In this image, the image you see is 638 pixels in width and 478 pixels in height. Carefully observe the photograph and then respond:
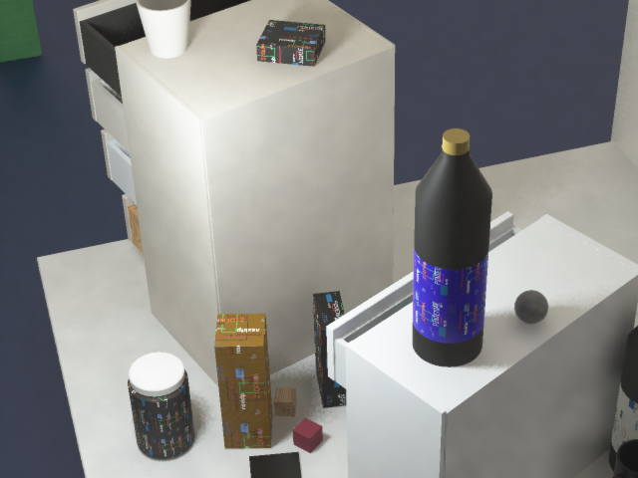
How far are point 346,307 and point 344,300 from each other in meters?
0.017

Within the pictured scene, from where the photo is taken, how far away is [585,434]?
1.907 m

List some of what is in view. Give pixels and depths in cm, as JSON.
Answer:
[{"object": "box", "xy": [243, 380], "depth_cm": 192.2}, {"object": "bottle", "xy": [451, 256], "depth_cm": 155.1}]

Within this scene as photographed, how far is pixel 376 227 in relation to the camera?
2.097 metres

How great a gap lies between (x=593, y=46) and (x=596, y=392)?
2599 millimetres

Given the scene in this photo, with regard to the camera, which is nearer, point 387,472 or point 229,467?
point 387,472

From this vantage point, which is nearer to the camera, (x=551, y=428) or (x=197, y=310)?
(x=551, y=428)

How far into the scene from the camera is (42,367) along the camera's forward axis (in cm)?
319.1

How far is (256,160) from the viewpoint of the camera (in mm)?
1877

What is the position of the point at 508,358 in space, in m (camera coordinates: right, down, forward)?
(0.234, 0.147, 1.669)

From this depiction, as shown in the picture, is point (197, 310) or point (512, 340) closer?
point (512, 340)

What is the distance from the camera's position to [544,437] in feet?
5.962

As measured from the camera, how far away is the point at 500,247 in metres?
1.840

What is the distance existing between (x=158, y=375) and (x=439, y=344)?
18.86 inches

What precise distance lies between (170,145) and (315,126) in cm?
20.5

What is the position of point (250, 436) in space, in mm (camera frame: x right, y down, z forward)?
(-100, 291, 1993)

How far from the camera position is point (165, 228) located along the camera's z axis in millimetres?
2044

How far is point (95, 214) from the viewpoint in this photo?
3658mm
